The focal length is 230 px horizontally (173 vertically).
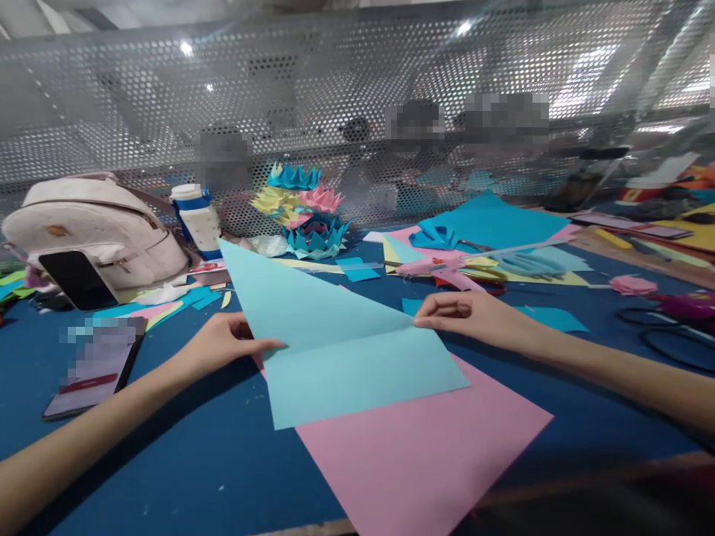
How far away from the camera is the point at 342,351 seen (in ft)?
0.94

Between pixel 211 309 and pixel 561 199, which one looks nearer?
pixel 211 309

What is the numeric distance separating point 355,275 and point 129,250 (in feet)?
1.39

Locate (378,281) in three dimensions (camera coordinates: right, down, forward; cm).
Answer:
(3.5, 3.2, 46.1)

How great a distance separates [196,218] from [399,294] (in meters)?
0.43

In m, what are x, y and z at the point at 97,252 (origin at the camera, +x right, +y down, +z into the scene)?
(-0.431, -0.035, 0.283)

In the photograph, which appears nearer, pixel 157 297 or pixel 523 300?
pixel 157 297

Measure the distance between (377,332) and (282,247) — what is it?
333 millimetres

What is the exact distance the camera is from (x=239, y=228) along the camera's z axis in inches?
21.60

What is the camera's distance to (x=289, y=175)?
409 mm

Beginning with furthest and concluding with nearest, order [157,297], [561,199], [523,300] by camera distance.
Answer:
[561,199] > [523,300] > [157,297]

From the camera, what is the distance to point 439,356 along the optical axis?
12.13 inches

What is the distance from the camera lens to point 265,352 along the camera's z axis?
0.859 feet

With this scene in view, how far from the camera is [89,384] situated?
20.3cm

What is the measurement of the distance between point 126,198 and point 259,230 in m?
0.29

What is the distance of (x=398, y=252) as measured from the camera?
0.56m

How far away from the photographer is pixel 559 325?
0.41 metres

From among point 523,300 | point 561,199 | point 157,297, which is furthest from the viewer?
point 561,199

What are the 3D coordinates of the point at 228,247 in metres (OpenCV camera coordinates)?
(-0.156, -0.033, 0.254)

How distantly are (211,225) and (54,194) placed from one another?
0.821ft

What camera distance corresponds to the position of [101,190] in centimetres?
27.6

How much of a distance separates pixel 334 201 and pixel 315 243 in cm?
12.6
